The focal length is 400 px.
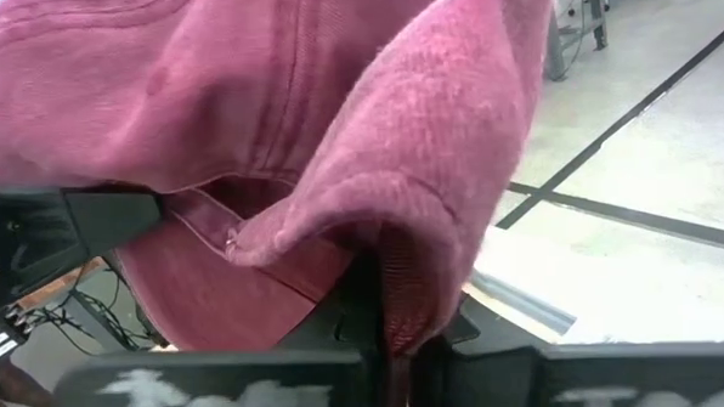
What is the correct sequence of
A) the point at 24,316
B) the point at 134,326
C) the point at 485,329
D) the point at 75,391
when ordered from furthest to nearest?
the point at 134,326 > the point at 24,316 > the point at 485,329 > the point at 75,391

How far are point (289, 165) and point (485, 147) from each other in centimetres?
7.1

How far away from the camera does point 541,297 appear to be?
47.2 centimetres

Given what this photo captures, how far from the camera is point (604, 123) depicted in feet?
7.679

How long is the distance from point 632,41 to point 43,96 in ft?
12.917

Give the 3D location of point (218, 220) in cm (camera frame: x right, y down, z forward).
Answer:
(-5.1, 0.6, 13.8)

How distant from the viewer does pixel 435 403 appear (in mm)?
70

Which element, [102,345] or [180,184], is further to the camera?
[102,345]

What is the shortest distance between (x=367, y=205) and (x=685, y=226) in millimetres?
1911

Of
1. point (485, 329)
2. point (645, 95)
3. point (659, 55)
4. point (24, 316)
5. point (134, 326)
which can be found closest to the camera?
point (485, 329)

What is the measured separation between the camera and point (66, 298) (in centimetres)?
145.1

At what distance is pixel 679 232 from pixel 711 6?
263.7 centimetres

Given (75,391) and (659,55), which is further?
(659,55)

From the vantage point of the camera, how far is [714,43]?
2.579 metres

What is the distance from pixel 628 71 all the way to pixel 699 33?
1.832 ft

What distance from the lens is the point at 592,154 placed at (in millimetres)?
2136

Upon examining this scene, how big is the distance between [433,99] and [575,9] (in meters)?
4.119

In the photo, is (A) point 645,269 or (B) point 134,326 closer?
(A) point 645,269

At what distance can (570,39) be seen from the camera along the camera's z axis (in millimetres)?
3159

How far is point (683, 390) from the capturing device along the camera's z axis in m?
0.037

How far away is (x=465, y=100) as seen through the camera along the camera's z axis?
7.2 centimetres

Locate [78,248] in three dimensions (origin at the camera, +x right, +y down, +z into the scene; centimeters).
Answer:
(-11.0, 1.7, 14.9)

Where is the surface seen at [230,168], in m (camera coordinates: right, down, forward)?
(-0.043, -0.012, 0.129)
